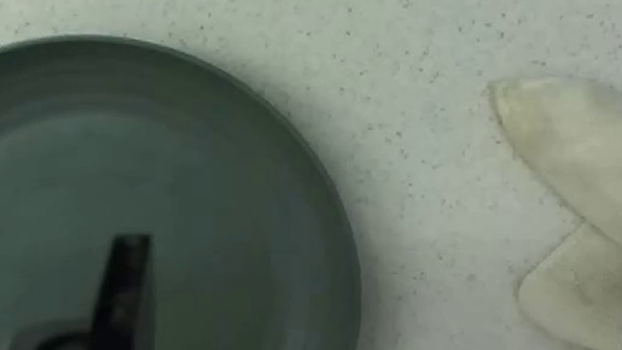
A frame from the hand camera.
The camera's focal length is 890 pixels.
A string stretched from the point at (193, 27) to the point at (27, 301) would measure 6.3 inches.
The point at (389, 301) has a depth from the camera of 18.1 inches.
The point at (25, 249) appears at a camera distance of 16.8 inches.
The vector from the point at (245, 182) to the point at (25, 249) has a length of 4.5 inches.
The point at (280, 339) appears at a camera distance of 17.5 inches.
